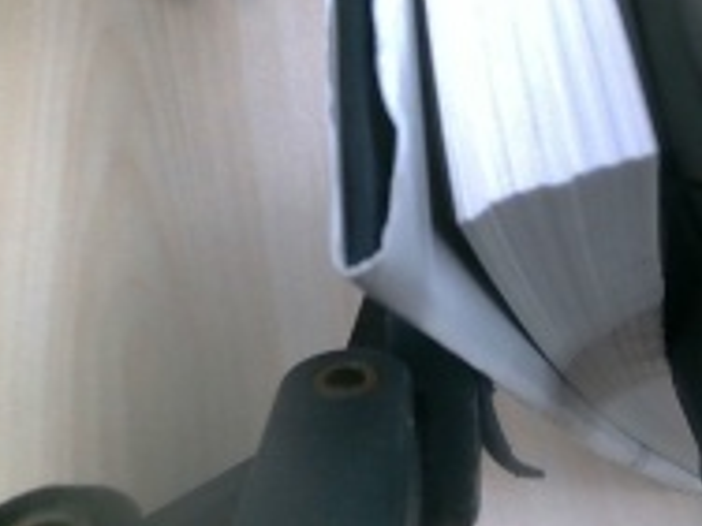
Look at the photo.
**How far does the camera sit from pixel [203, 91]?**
The estimated depth of pixel [203, 91] from the camera is 25.4 centimeters.

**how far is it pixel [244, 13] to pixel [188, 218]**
The Euclidean distance from pixel [244, 13] to pixel [188, 218] measures 7.2 centimeters.

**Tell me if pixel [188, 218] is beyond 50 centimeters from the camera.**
No

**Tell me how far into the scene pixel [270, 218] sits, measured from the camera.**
Looking through the camera, pixel [270, 218] is about 24.1 centimeters away.

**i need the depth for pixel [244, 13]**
The camera sees pixel [244, 13] at a depth of 26.4 centimeters.

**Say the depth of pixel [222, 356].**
Measured from the camera, pixel [222, 356] is 22.8 centimeters away.

